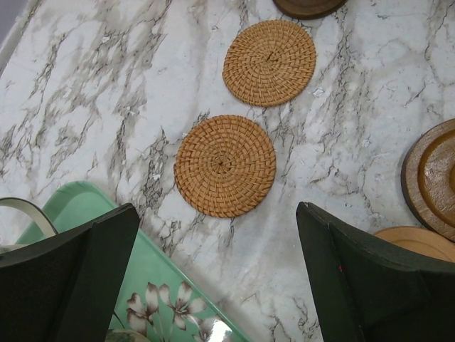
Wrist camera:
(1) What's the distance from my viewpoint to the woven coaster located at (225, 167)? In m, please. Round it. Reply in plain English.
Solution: Along the camera's viewing axis, the woven coaster located at (225, 167) is 0.29 meters out.
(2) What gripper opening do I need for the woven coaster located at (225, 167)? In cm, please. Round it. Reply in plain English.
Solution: Edge to edge, the woven coaster located at (225, 167) spans 11 centimeters.
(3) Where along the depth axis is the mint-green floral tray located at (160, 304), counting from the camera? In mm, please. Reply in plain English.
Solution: The mint-green floral tray located at (160, 304) lies at roughly 278 millimeters from the camera.
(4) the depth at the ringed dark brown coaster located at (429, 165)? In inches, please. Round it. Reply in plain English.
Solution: The ringed dark brown coaster located at (429, 165) lies at roughly 9 inches from the camera.
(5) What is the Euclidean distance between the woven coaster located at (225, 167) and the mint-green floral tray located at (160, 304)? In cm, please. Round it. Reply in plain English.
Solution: The segment joining the woven coaster located at (225, 167) and the mint-green floral tray located at (160, 304) has a length of 15 centimeters.
